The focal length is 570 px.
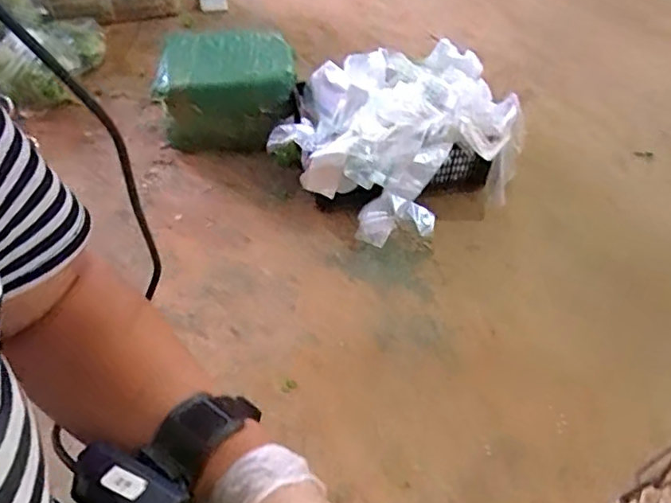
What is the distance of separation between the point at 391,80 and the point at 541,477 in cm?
120.1

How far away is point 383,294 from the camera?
1.561 meters

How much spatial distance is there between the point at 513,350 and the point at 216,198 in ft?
3.272

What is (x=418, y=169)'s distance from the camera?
1.711 meters

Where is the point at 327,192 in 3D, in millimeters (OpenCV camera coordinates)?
(-22, -175, 1715)

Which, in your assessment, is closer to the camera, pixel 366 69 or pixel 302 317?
pixel 302 317

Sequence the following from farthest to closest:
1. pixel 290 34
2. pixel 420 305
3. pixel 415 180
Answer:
pixel 290 34 > pixel 415 180 > pixel 420 305

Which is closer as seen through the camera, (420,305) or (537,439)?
(537,439)

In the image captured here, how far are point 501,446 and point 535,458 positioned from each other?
81 mm

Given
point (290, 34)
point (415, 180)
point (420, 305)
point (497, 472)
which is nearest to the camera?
point (497, 472)

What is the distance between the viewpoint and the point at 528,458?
128.9 centimetres

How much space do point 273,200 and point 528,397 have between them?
0.954 metres

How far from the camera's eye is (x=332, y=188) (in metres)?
1.696

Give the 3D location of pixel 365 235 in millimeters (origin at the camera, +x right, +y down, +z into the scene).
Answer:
(95, -50, 1763)

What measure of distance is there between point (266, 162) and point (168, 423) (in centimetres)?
155.7

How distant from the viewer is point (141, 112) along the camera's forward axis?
220.2cm

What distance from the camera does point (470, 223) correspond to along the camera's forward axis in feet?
6.061

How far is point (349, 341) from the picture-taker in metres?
1.524

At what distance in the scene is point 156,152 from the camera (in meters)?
2.091

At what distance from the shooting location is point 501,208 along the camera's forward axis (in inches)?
70.39

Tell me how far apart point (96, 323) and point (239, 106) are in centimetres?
156.4

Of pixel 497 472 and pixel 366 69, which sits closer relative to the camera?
pixel 497 472

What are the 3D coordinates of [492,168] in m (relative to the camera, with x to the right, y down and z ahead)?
(0.482, -0.255, 1.733)
